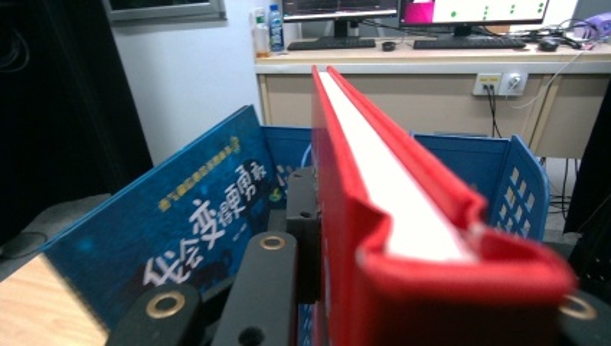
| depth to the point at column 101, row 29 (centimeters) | 127 |
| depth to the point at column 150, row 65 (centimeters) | 157 |
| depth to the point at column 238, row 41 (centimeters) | 140 |
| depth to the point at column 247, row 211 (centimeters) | 29 |
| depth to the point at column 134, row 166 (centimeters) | 157 |
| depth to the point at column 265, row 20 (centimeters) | 143 |
